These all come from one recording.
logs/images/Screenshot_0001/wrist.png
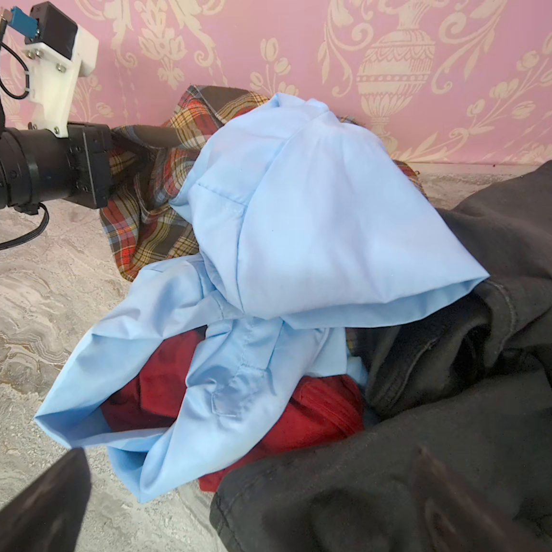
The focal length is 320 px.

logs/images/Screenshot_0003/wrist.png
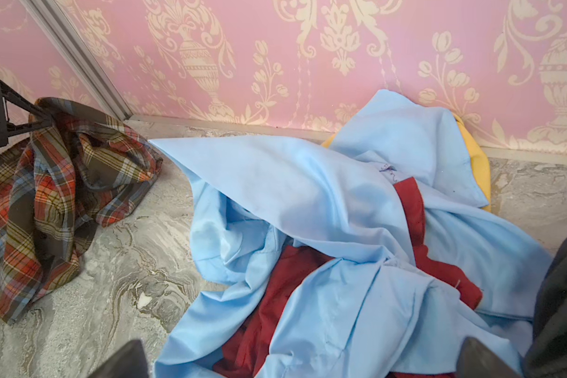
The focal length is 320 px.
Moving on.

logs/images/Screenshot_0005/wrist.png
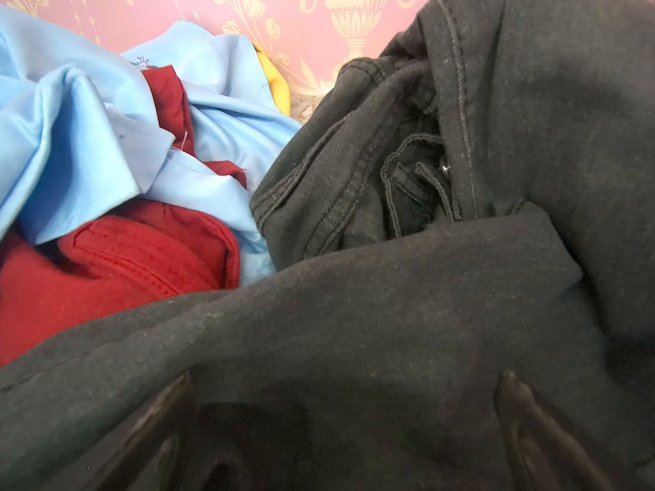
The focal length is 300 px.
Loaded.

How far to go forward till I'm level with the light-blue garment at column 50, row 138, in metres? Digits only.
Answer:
0.064
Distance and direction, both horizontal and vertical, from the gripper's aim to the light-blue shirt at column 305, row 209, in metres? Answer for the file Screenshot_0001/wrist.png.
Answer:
right: 0.045; up: 0.029
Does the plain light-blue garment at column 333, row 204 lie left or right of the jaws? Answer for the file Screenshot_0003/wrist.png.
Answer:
right
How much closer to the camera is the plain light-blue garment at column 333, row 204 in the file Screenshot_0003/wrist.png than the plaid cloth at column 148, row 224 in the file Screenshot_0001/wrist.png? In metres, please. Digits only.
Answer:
0.101
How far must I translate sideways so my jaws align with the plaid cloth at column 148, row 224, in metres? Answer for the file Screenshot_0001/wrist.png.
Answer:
left: 0.110
